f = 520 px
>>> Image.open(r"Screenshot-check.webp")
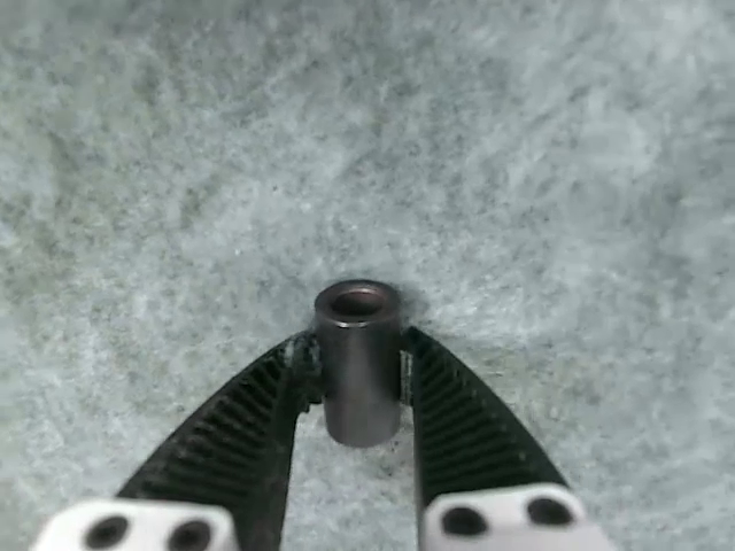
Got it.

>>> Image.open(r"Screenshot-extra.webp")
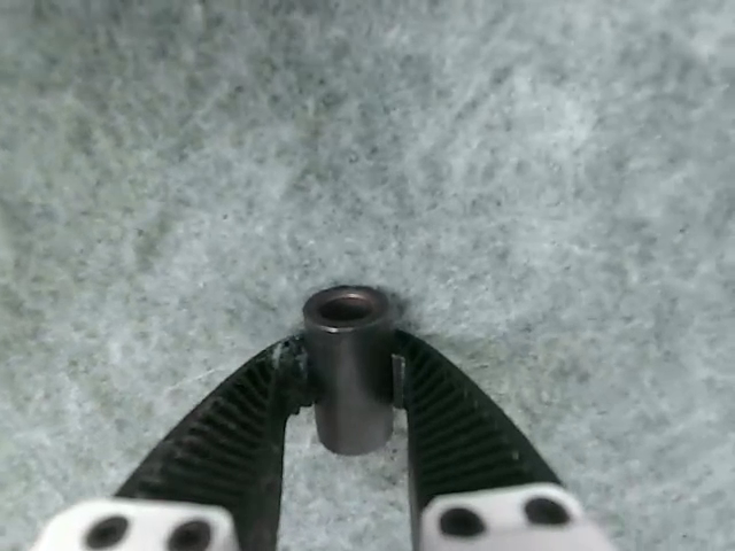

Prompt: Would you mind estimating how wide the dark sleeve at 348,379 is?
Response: 17 mm

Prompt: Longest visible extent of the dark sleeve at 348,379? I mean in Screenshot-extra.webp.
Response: 39 mm

